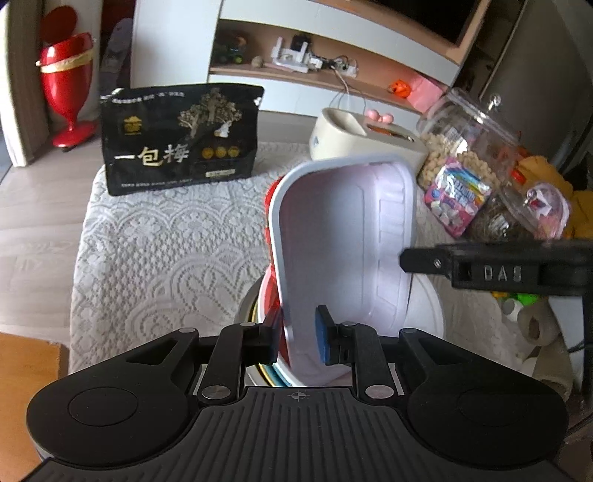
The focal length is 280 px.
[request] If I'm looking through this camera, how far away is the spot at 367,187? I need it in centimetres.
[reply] Somewhere near 19.7 cm.
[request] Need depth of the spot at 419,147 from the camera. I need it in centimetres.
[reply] Around 51.8 cm.
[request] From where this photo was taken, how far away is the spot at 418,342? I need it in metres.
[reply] I'd estimate 0.084 m.
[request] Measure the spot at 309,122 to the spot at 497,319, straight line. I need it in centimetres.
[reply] Looks like 155.4 cm.
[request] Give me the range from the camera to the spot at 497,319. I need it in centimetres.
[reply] 39.5 cm.
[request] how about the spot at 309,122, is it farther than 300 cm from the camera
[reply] No.
